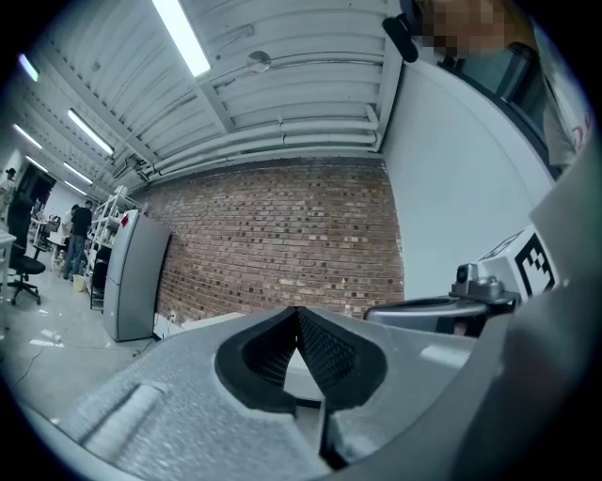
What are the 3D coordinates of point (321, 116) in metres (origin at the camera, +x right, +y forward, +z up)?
(0.294, 1.424, 1.491)

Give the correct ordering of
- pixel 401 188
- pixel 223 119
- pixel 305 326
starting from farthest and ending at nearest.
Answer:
1. pixel 223 119
2. pixel 401 188
3. pixel 305 326

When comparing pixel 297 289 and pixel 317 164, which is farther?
pixel 317 164

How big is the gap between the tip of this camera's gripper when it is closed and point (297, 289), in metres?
1.117

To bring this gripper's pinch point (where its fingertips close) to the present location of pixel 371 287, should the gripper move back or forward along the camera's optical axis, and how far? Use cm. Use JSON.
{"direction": "forward", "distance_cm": 95.8}

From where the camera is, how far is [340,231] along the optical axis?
126.2 centimetres

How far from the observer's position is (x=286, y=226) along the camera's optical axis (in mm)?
1363

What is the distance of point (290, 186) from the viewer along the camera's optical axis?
1.519 metres

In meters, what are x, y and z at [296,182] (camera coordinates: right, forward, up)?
(-0.006, 1.522, 0.617)

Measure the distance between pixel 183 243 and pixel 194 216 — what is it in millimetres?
382

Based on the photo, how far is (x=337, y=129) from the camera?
130.6 cm

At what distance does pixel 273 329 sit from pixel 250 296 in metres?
1.286

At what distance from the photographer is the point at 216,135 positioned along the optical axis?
5.555 ft

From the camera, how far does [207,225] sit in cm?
154.2

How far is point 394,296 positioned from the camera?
1006mm

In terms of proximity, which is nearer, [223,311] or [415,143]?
[415,143]

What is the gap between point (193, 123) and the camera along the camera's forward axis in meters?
1.437

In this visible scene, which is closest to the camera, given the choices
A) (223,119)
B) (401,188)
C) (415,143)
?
(415,143)

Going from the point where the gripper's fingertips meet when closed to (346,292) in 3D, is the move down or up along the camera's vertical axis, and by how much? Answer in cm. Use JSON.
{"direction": "down", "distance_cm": 39.5}

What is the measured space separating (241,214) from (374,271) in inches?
56.83

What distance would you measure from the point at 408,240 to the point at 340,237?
0.606 metres

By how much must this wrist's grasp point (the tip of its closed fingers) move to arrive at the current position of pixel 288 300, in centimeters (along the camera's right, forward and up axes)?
(-8.4, 103.2, -47.3)

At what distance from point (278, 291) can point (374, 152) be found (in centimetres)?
195.6

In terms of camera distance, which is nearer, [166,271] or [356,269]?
[356,269]

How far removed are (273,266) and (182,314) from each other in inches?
48.56

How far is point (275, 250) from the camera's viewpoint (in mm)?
1305

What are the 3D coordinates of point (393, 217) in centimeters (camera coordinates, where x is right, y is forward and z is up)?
(93.6, 122.4, 20.0)
